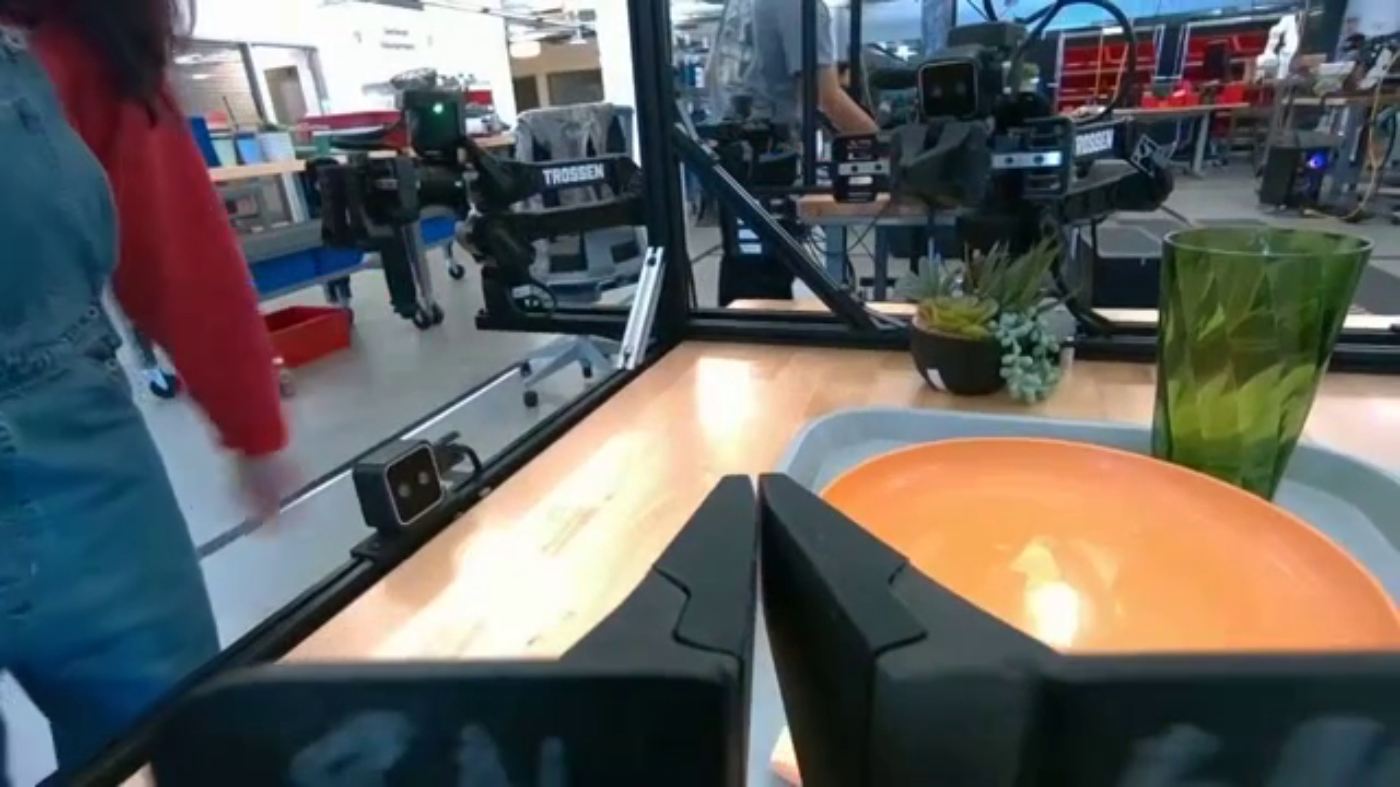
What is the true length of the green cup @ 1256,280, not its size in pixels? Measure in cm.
roughly 14.7 centimetres
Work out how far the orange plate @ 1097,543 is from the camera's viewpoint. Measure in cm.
roughly 38.4 centimetres
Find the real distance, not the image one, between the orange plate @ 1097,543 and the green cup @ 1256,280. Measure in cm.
roughly 15.8 centimetres
